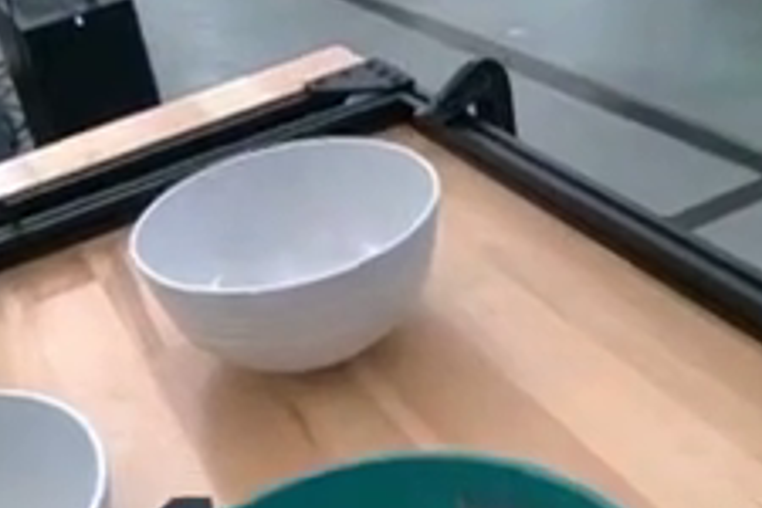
Set the gripper width for the white bowl at <286, 245>: how wide is it? Round it. Spell it out. Answer: Fifteen centimetres.
Estimate the distance from the camera to the white bowl at <286, 245>. Round it. Spell it out. Answer: Sixty centimetres.
